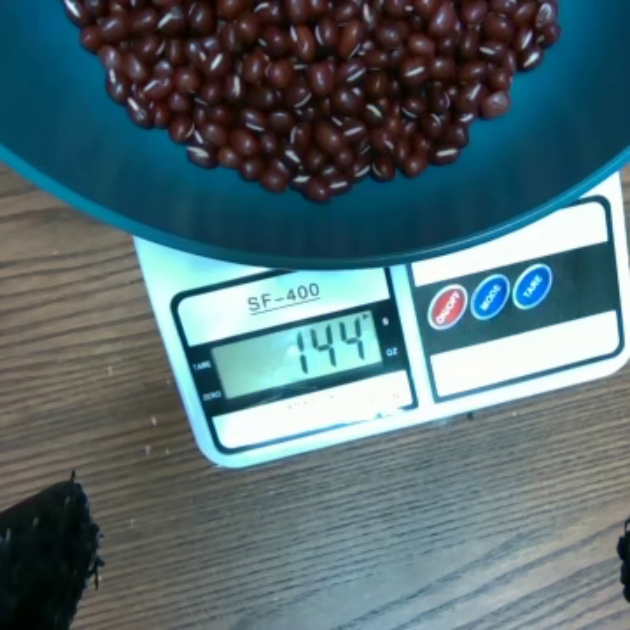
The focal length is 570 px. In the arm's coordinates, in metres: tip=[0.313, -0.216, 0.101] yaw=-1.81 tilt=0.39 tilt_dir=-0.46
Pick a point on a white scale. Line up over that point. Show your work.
White scale: pixel (326, 357)
Where the gripper would land: (345, 396)
Error right in the image: about -0.006 m
Error up in the image: about 0.014 m
Image right, in the arm's axes = (cos(yaw), sin(yaw)) = (cos(-1.81), sin(-1.81)) = (-0.237, -0.972)
Image up, in the arm's axes = (-sin(yaw), cos(yaw)) = (0.972, -0.237)
Move = error right * image right + error up * image up = -0.006 * (-0.237, -0.972) + 0.014 * (0.972, -0.237) = (0.015, 0.003) m
Target = tip + move = (0.313, -0.216) + (0.015, 0.003) = (0.328, -0.213) m
Distance to move = sqrt(0.015^2 + 0.003^2) = 0.015 m
Lined up before the move (within 0.02 m)? 0.015 < 0.02, so yes
